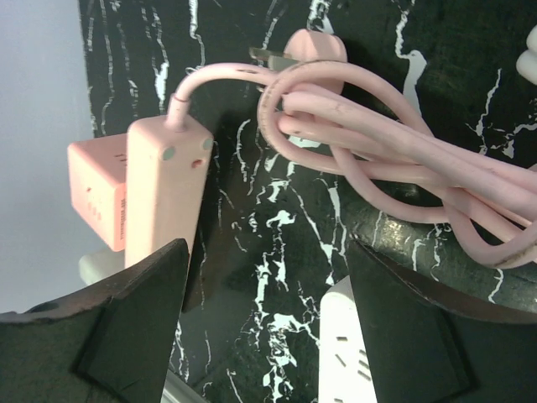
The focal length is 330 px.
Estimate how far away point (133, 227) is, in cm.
21.5
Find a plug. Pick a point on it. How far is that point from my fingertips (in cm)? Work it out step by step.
Where the fingertips would meet: pixel (267, 248), depth ≈ 14.9 cm
Plug: pixel (97, 159), depth ≈ 22.1 cm
Forward = object depth - fingertip depth = 22.1 - 14.9 = 7.2 cm
Right of the fingertips ≈ -11.6 cm
Down from the fingertips ≈ -5.0 cm
Distance = √(forward² + right² + down²) = √(7.2² + (-11.6)² + (-5.0)²) = 14.5 cm
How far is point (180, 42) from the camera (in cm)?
22.0
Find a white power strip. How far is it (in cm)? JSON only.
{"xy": [346, 382], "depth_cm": 16.9}
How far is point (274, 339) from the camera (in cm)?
24.4
